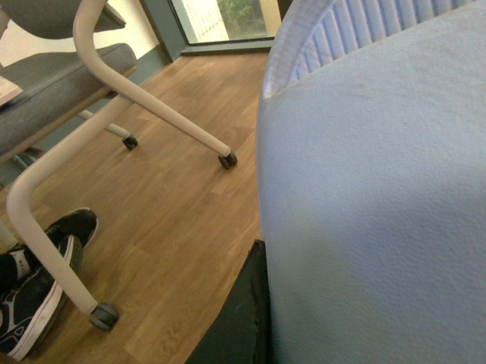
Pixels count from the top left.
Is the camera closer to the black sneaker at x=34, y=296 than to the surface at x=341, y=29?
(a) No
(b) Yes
(a)
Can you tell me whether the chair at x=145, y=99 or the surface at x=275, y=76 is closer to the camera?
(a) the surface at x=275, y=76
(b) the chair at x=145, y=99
(a)
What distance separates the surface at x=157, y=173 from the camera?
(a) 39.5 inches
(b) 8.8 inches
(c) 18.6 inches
(a)
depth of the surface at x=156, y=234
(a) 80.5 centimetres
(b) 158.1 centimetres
(a)
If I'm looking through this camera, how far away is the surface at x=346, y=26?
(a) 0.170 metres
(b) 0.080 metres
(b)
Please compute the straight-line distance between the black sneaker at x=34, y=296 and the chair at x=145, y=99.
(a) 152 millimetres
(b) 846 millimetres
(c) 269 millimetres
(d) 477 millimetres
(d)
